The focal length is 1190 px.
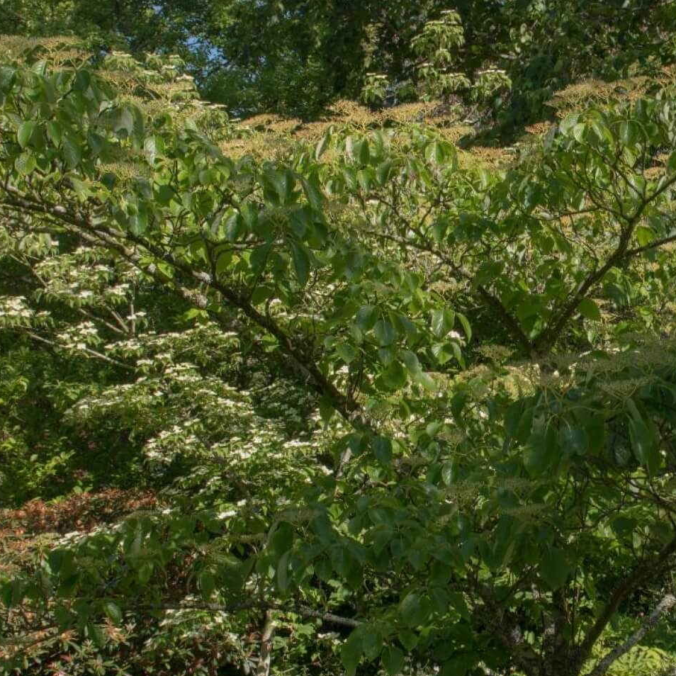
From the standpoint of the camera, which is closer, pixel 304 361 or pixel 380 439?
pixel 380 439

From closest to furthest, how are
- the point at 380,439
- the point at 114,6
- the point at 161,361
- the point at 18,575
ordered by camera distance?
the point at 380,439 < the point at 18,575 < the point at 161,361 < the point at 114,6

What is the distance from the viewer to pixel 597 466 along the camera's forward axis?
298 centimetres

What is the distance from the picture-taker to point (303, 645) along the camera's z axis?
816cm

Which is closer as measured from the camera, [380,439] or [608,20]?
[380,439]

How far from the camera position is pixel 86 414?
8400mm

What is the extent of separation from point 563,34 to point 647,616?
6733 millimetres

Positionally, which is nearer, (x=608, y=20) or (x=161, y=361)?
(x=161, y=361)

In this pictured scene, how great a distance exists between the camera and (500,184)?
3953 mm

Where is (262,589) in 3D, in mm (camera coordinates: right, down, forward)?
(-253, 847, 4008)

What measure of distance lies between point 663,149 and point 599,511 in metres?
1.75

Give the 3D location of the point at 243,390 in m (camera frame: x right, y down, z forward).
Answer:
(-0.66, 0.37, 8.53)

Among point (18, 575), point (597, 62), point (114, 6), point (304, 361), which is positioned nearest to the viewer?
point (18, 575)

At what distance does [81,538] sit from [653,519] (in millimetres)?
1992

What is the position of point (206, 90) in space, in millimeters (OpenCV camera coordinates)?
(-1398, -2659, 13201)

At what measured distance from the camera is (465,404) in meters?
3.37

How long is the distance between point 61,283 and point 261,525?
15.5ft

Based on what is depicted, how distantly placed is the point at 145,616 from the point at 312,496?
4706 millimetres

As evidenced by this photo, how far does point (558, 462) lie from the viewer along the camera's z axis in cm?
251

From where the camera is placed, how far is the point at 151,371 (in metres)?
8.11

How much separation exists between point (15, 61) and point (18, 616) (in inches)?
162

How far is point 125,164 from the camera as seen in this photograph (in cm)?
321

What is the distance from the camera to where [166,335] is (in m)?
8.00
